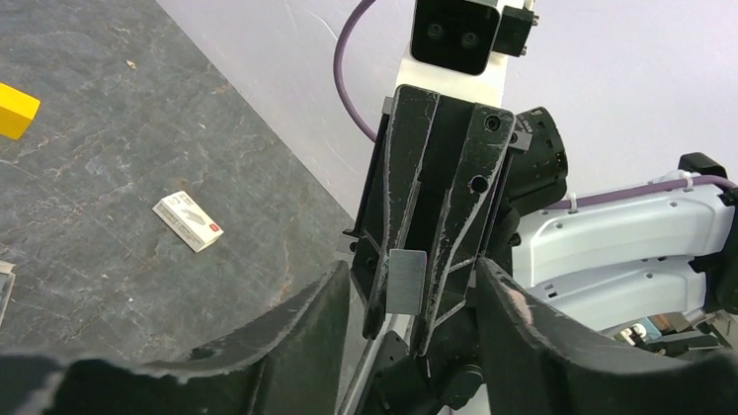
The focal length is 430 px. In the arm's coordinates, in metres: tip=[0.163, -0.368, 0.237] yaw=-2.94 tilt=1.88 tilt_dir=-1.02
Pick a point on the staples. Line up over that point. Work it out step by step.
Staples: pixel (407, 280)
Spot straight below the gripper: (411, 269)
Gap right in the picture ≈ 0.002 m
Gap up in the picture ≈ -0.001 m
Picture right, in the arm's axes = (cos(yaw), sin(yaw)) = (cos(-2.94), sin(-2.94)) = (-0.980, -0.200)
Picture up, in the arm's axes = (-sin(yaw), cos(yaw)) = (0.200, -0.980)
Move = gap right · picture right + gap up · picture up = 0.002 · (-0.980, -0.200) + (-0.001) · (0.200, -0.980) = (-0.002, 0.001) m
Goal = tip + move = (0.163, -0.368) + (-0.002, 0.001) = (0.161, -0.367) m
Length of the move = √((-0.002)² + 0.001²) = 0.002 m
Lined up to begin with (within 0.02 m)? 0.002 < 0.02, so yes
